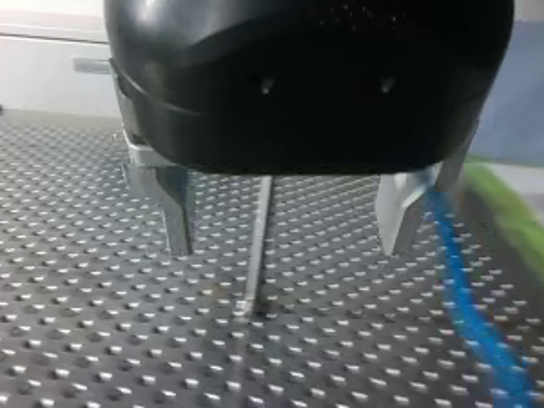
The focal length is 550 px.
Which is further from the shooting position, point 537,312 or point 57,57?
point 57,57

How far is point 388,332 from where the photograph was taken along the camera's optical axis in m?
0.312

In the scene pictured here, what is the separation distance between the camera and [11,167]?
48.5 cm

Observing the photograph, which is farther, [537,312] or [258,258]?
[537,312]

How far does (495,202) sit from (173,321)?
36.3 cm

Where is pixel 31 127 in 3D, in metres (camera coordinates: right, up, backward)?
(-0.265, 0.084, -0.601)

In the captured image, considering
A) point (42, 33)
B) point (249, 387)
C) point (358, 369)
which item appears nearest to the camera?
point (249, 387)

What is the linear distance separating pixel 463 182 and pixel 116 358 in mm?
430

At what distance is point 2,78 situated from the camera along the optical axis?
3.574 feet

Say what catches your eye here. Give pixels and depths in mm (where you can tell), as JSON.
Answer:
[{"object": "blue cable", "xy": [470, 316]}, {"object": "thin steel post", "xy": [258, 252], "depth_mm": 302}]

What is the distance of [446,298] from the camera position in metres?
0.356

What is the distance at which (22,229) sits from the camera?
1.243 feet

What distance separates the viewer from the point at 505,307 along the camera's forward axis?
355 mm

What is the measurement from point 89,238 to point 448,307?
0.241 meters

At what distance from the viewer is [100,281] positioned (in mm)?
327

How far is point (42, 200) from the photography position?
0.426 meters

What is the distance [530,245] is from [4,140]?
0.497 meters

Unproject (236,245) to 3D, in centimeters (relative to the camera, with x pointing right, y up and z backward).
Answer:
(-2.5, -3.0, -39.2)
